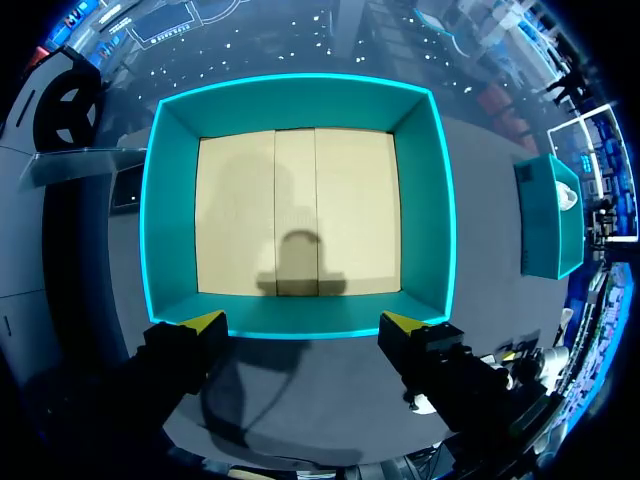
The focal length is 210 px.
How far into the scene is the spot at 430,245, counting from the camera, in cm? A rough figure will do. Roughly 25 centimetres.
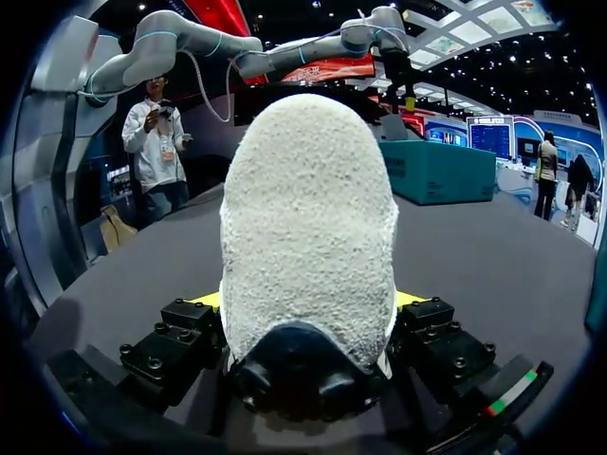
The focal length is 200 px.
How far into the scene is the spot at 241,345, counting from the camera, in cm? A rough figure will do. Roughly 6 centimetres.
